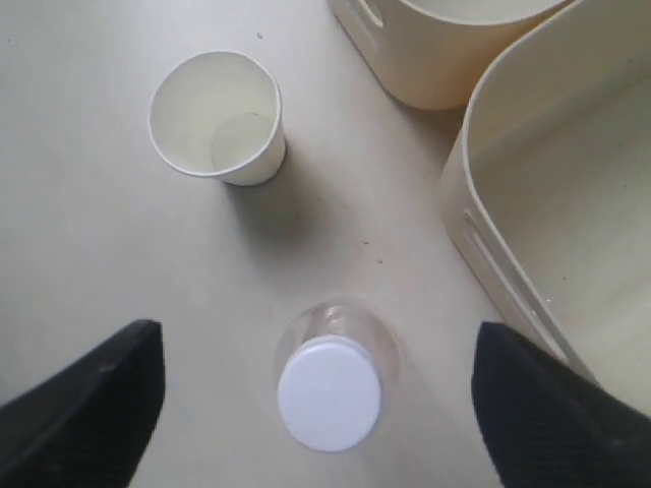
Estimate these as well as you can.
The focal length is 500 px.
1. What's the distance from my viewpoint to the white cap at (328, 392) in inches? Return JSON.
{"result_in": 7.2}
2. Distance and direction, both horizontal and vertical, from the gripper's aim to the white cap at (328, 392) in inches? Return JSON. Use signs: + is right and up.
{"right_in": 0.1, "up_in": -2.0}
